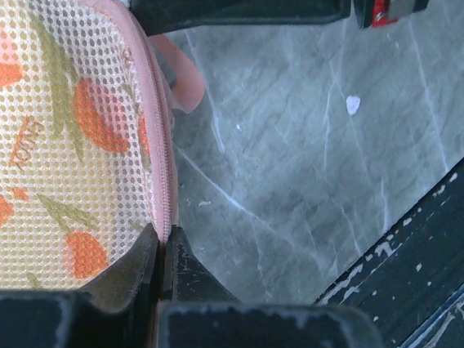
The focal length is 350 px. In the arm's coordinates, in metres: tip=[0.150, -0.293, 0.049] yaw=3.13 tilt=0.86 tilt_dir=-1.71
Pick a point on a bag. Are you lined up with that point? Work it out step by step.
Bag: pixel (6, 169)
Going straight down, the gripper lands at: (158, 220)
Gap right in the image ≈ -0.063 m
Gap up in the image ≈ 0.025 m
Image right, in the arm's axes = (cos(yaw), sin(yaw)) = (cos(3.13), sin(3.13)) = (-1.000, 0.012)
Image up, in the arm's axes = (-sin(yaw), cos(yaw)) = (-0.012, -1.000)
Move = gap right * image right + gap up * image up = -0.063 * (-1.000, 0.012) + 0.025 * (-0.012, -1.000) = (0.063, -0.026) m
Goal = tip + move = (0.150, -0.293) + (0.063, -0.026) = (0.213, -0.319) m
Length of the move = sqrt(0.063^2 + (-0.026)^2) = 0.068 m
Lined up (within 0.02 m)? 0.068 >= 0.02, so no
